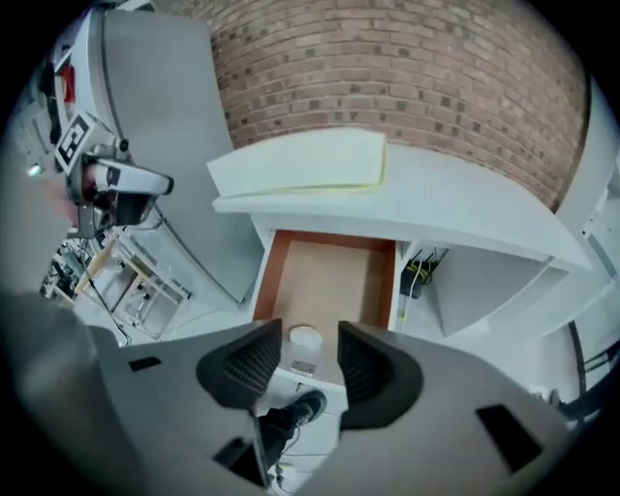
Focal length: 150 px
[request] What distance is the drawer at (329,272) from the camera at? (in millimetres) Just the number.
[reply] 387
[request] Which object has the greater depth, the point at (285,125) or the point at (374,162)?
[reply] point at (285,125)
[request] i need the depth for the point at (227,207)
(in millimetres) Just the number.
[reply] 207
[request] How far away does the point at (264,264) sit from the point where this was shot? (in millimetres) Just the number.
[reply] 320
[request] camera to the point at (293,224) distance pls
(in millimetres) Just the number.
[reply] 271
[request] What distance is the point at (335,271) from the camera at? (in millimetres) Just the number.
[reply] 385
